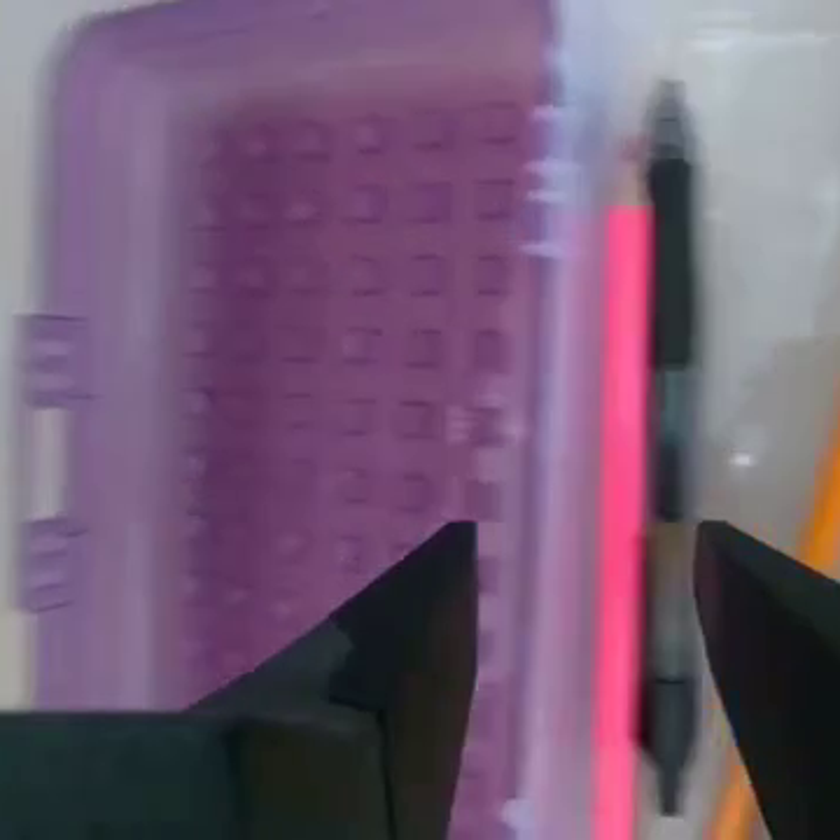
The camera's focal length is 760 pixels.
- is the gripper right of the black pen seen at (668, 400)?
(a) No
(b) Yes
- a
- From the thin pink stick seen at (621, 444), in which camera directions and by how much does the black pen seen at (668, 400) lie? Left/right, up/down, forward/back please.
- right: 0.008 m, then up: 0.008 m, then back: 0.000 m
